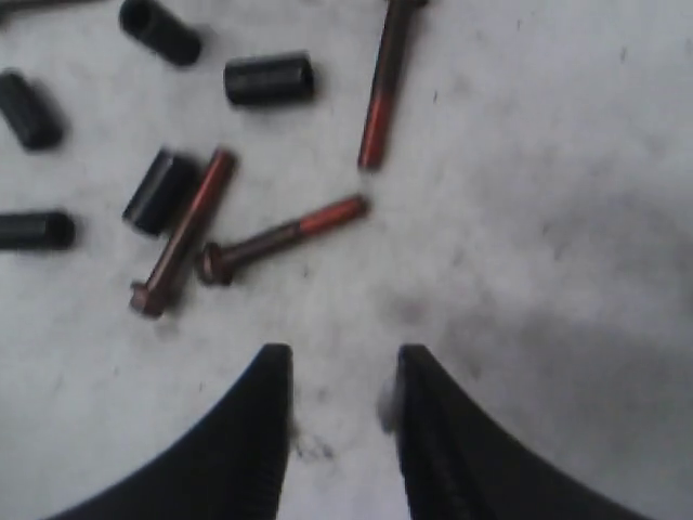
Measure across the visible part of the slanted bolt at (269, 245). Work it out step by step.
Physical size: about 7.1 cm
Edges: (196, 271), (364, 214)
Size in the image = sqrt((364 - 196)^2 + (271 - 214)^2) = 177 px
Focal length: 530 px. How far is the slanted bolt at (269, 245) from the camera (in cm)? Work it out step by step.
Distance from the camera = focal length * physical size / size in the image = 530 * 7.1 / 177 = 21.3 cm
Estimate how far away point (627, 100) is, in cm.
19.2
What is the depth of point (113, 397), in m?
0.233
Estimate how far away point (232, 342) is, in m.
0.222
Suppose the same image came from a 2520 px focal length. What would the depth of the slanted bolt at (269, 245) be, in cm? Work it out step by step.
Distance from the camera = focal length * physical size / size in the image = 2520 * 7.1 / 177 = 101.1 cm
